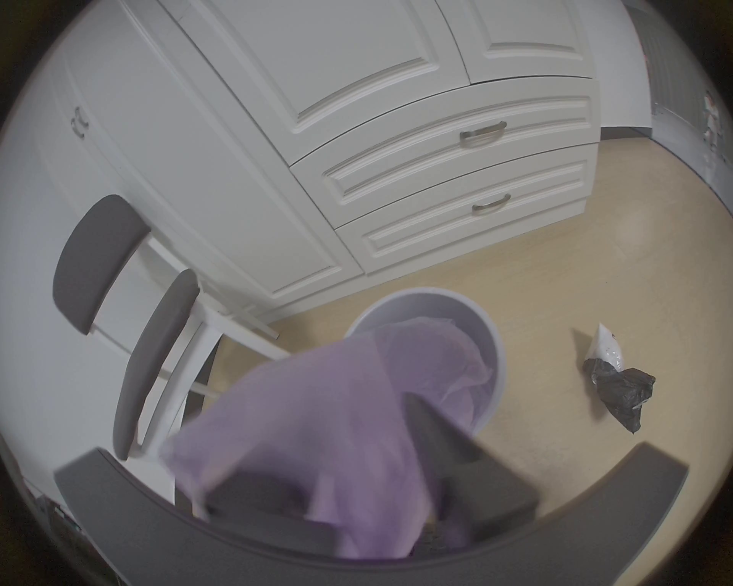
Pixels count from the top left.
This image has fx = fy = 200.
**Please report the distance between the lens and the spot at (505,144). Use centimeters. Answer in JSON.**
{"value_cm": 31.2}

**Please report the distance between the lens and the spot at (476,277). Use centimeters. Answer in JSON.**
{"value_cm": 52.3}

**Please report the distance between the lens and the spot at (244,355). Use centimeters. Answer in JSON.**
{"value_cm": 80.1}

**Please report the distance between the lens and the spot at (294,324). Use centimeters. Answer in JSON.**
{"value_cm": 76.5}

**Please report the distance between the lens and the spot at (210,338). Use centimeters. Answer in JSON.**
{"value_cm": 27.0}

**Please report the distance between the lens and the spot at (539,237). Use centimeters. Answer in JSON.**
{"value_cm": 48.4}

